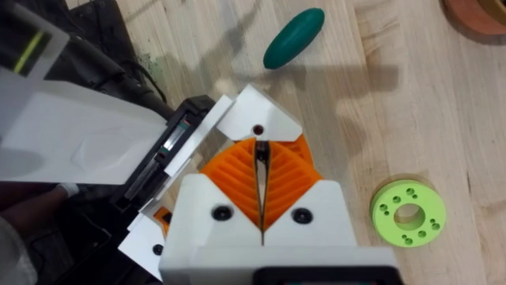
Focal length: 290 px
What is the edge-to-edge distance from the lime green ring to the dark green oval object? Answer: 20.1 cm
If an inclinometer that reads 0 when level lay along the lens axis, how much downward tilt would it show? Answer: 74°
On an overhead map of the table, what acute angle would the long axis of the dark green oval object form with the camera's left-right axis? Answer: 45°
